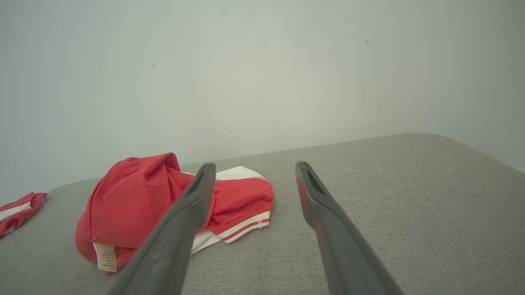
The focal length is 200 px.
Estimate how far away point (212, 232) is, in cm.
25.1
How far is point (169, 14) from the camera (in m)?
0.50
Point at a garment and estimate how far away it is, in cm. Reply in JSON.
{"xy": [142, 184], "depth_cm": 22.0}
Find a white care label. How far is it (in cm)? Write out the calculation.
Location: (106, 260)
Endpoints: (103, 243), (107, 271)
Apparent size = sqrt((107 - 103)**2 + (271 - 243)**2) = 28 px
Real size ~ 3.1 cm
Distance from the camera = focal length * real size / apparent size = 200 * 3.1 / 28 = 22.1 cm
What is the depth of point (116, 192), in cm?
22.3
